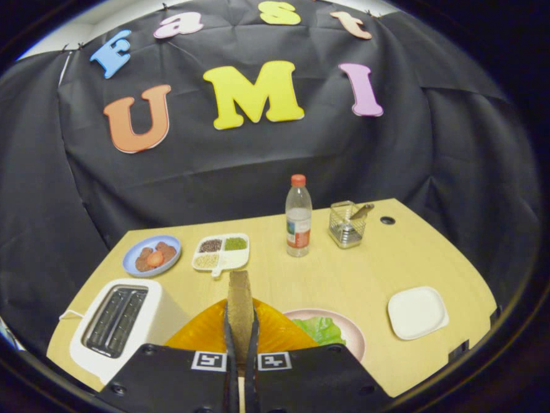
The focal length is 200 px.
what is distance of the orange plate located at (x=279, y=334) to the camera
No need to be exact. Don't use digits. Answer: Nine centimetres
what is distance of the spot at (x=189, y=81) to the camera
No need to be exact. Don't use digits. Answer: Fifty-seven centimetres
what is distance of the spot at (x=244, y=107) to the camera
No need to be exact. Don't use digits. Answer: Sixty-six centimetres
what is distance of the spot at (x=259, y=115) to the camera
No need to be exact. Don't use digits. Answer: Sixty-nine centimetres
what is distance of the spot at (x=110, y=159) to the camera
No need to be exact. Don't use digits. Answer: Sixty centimetres
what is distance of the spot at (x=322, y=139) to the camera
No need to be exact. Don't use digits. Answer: Seventy-four centimetres
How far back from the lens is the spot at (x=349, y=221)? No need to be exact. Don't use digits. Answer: Forty-eight centimetres
